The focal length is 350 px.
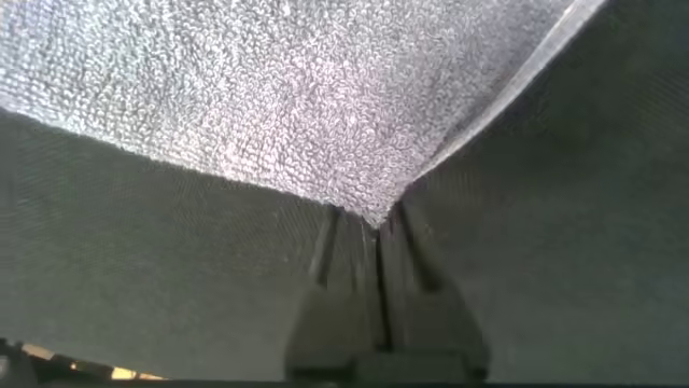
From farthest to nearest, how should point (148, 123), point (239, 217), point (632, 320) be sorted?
point (632, 320)
point (239, 217)
point (148, 123)

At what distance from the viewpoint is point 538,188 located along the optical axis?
0.125 metres

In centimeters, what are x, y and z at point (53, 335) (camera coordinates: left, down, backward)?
(15.9, 7.6, -19.1)

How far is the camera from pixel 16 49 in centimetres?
10.2

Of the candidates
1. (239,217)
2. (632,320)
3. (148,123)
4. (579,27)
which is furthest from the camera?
(632,320)

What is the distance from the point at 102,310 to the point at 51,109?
11.0 cm

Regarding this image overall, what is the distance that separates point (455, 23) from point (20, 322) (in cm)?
24.9

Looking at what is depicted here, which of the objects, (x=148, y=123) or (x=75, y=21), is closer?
(x=75, y=21)

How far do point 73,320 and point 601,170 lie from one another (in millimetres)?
251

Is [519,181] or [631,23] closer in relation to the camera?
[631,23]

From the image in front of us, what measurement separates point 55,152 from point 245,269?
0.272ft

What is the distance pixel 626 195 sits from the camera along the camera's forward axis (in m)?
0.125

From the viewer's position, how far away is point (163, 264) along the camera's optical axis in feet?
0.508

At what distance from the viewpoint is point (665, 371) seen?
192 millimetres

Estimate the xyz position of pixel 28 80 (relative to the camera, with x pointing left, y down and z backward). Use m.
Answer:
(0.098, -0.037, -0.108)

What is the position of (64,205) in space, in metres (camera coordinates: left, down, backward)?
(0.110, 0.003, -0.137)

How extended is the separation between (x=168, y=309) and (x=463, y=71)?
170 millimetres

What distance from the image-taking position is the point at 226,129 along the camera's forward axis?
4.59 inches

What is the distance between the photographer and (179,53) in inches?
4.03

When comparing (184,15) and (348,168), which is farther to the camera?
(348,168)

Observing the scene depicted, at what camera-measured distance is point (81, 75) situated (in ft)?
0.353

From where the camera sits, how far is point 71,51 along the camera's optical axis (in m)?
0.103

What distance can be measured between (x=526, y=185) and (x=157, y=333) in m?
0.193
